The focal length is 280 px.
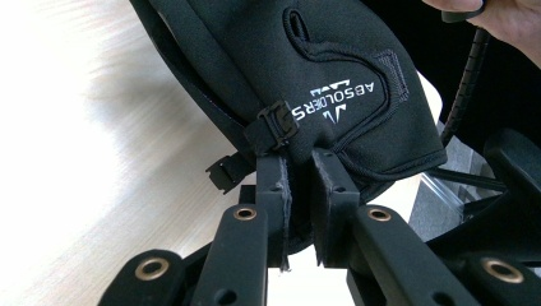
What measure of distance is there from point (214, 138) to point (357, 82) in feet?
0.366

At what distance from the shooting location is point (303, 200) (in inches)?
3.90

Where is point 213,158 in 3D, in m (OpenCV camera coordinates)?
(-0.038, 0.004, 0.190)

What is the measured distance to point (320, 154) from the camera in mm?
95

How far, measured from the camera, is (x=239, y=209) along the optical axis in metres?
0.073

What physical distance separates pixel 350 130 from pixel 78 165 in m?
0.146

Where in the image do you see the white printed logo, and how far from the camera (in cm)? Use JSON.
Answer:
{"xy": [342, 106], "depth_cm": 11.0}

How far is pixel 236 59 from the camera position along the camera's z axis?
0.094 metres

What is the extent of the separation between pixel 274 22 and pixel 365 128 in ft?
0.179

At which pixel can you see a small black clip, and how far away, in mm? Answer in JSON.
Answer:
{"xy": [274, 125], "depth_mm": 93}

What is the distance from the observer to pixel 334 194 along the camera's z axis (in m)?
0.075

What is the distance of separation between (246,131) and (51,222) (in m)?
0.118

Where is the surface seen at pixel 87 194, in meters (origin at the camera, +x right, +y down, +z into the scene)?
(-0.099, 0.023, 0.149)

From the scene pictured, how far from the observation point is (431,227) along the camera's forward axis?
3.892 feet

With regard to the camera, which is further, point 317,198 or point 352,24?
point 352,24

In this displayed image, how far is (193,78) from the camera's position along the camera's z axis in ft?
0.315

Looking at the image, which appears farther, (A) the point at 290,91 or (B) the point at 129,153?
(B) the point at 129,153

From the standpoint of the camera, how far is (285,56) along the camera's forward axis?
0.328ft

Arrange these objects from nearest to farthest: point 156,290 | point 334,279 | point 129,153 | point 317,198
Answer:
1. point 156,290
2. point 317,198
3. point 129,153
4. point 334,279
